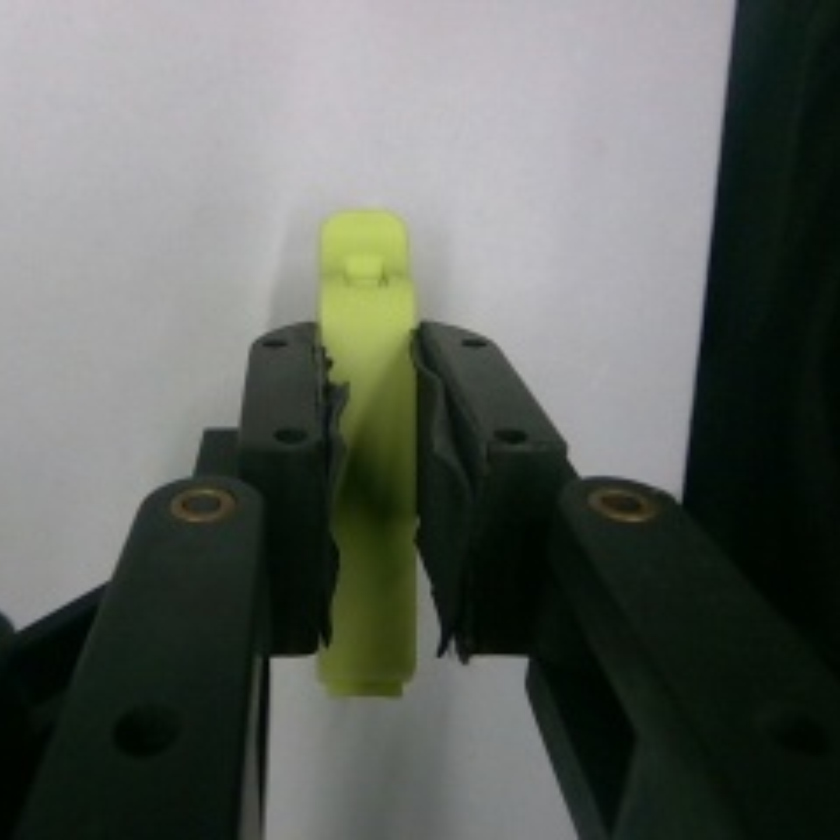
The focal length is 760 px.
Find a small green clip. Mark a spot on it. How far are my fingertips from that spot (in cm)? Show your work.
Where the fingertips would meet: pixel (348, 387), depth ≈ 10.8 cm
Small green clip: pixel (369, 442), depth ≈ 9.8 cm
Forward = object depth - fingertip depth = 9.8 - 10.8 = -1.0 cm
Right of the fingertips ≈ 0.2 cm
Down from the fingertips ≈ 0.8 cm
Distance = √(forward² + right² + down²) = √((-1.0)² + 0.2² + 0.8²) = 1.3 cm
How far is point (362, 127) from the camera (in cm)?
13.6
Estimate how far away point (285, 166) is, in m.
0.134
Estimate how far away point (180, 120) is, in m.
0.134
